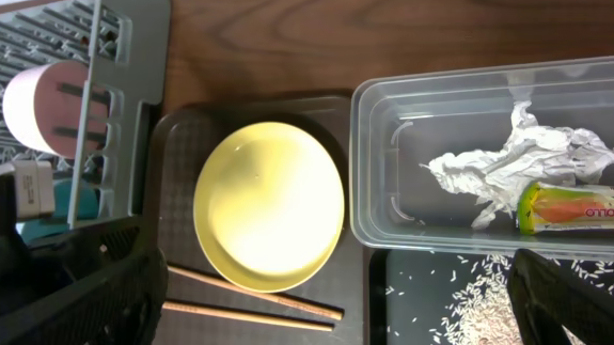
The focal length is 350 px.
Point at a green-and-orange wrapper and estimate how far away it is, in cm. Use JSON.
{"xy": [598, 206], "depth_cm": 27.8}
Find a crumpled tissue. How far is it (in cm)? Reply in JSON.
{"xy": [506, 158], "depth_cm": 31.1}
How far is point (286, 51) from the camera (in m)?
0.428
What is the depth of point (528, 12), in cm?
34.8
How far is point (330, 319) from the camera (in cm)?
36.1
